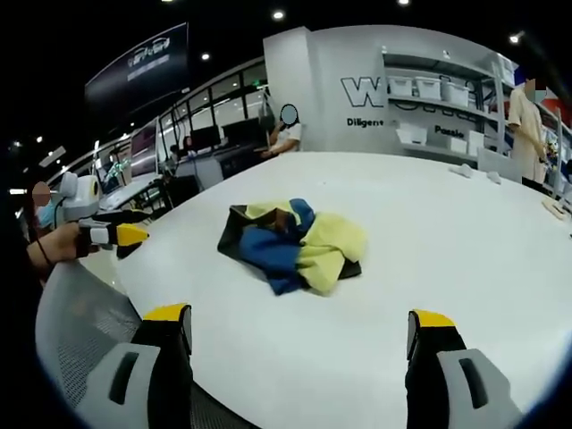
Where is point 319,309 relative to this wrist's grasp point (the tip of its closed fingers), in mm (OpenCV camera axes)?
(17, 48, 84)

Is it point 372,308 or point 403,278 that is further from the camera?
point 403,278

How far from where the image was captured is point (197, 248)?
35.8 cm

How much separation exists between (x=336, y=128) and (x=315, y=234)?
2.64 metres

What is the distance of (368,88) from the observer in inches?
76.76

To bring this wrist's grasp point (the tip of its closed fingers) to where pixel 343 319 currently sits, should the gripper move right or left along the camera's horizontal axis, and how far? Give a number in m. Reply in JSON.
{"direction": "right", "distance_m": 0.043}

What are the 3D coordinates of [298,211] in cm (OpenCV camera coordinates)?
(0.5, -2.3, 33.5)

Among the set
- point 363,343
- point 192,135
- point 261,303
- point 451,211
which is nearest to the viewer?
point 363,343

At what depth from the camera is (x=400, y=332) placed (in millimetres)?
161

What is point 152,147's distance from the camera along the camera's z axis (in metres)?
0.53

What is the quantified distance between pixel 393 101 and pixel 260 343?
9.180 feet

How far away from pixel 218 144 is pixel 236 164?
37.89 inches

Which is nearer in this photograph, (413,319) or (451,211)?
(413,319)

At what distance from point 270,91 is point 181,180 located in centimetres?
180.5

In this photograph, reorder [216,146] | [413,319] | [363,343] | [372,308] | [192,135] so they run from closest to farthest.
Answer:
[413,319]
[363,343]
[372,308]
[192,135]
[216,146]

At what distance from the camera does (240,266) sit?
296mm

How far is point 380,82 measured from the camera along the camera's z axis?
5.992 feet

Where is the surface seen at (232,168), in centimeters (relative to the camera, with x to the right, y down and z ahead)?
(-79.3, -69.9, 219.4)

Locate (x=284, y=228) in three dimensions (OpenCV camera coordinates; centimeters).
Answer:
(-1.8, 0.6, 29.4)

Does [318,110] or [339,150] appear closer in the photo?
[318,110]

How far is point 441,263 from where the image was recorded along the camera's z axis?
0.23 m

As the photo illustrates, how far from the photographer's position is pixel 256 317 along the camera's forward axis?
0.21 meters

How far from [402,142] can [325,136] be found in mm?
1205

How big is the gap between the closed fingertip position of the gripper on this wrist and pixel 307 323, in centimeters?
9.2

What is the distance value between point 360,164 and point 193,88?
16.032 feet

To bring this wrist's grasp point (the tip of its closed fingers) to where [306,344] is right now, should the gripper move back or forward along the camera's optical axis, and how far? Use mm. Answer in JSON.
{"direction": "forward", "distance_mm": 45}

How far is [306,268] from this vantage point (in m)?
0.24
